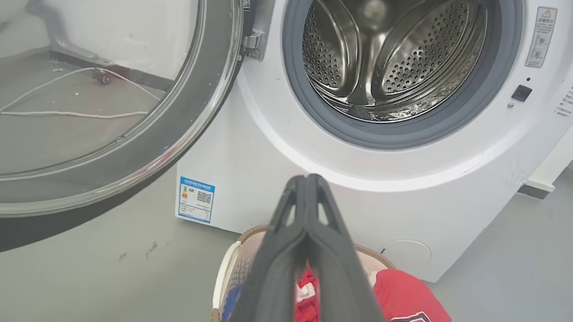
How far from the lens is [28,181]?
28.9 centimetres

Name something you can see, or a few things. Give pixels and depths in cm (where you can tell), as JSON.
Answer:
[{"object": "machine", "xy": [424, 197], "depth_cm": 55.9}, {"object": "door", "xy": [43, 230]}]

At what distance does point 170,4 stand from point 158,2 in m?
0.01

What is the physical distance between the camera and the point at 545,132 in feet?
1.48

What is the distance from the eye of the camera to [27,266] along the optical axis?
582mm

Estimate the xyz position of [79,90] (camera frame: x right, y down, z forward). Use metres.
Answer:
(-0.189, -0.065, 0.301)

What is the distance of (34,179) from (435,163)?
1.791 ft

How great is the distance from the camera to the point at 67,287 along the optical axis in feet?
1.85

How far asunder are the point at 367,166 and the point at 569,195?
1.38 metres

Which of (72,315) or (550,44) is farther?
(72,315)

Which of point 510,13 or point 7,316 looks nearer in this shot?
point 510,13

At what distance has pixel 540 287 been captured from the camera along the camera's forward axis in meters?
0.79

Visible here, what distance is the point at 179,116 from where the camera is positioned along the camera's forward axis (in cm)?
36.0

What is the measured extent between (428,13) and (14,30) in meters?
0.74

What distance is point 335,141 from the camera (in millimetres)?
545

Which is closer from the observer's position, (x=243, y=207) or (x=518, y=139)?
(x=518, y=139)

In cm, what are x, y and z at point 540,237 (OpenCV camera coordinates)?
(88.2, 26.8, 97.6)

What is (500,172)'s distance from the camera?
504 mm
